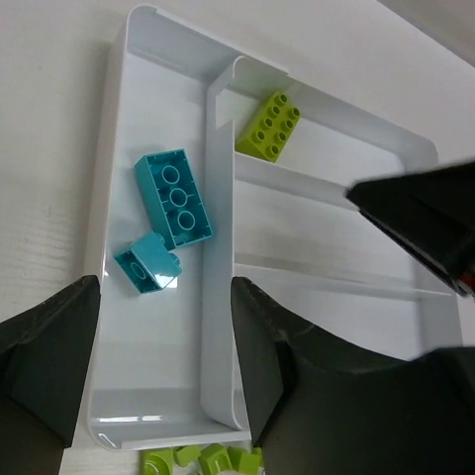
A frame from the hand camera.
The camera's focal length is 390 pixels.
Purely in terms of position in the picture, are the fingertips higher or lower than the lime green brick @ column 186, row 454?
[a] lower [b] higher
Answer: b
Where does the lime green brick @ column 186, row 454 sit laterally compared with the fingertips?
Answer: Right: 7 millimetres.
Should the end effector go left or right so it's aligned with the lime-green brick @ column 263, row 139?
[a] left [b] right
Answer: b
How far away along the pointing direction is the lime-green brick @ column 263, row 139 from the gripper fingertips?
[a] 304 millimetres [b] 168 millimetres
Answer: b
